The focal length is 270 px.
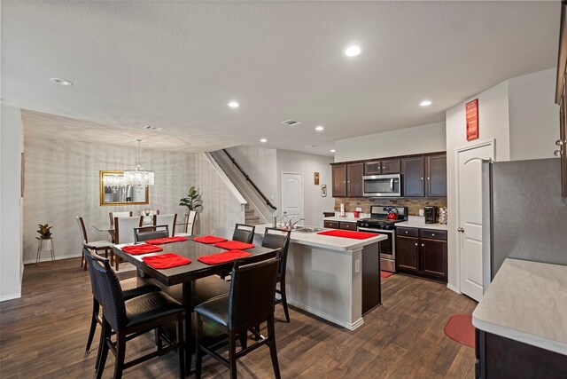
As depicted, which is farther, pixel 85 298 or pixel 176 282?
pixel 85 298

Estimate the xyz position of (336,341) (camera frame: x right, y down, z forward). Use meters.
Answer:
(0.51, 1.46, 2.59)

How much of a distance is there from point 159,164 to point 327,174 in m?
5.34

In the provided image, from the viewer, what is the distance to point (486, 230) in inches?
82.2

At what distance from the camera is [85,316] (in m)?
3.19

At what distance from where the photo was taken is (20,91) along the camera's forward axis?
10.3 feet

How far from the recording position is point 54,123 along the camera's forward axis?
181 inches

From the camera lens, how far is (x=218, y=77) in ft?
9.34

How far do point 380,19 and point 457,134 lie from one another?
2.69 metres

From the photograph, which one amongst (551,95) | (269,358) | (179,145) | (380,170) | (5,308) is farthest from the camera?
(179,145)

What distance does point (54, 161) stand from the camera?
599 cm

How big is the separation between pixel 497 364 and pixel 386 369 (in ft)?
4.36

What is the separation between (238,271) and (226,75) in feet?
6.62

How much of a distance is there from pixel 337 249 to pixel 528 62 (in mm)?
2573

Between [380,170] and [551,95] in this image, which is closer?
[551,95]

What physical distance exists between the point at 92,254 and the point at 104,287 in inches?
12.5

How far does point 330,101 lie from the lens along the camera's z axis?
361cm

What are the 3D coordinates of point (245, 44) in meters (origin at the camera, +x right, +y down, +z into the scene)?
(-0.31, -1.18, 2.20)

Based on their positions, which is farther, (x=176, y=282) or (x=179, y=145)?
(x=179, y=145)

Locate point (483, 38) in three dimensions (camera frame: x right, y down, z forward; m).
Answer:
(1.59, -1.20, 2.14)

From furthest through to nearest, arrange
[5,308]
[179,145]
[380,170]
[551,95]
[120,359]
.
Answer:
[179,145]
[380,170]
[5,308]
[551,95]
[120,359]

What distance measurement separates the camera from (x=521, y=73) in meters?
2.80

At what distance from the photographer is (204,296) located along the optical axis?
2.58 m
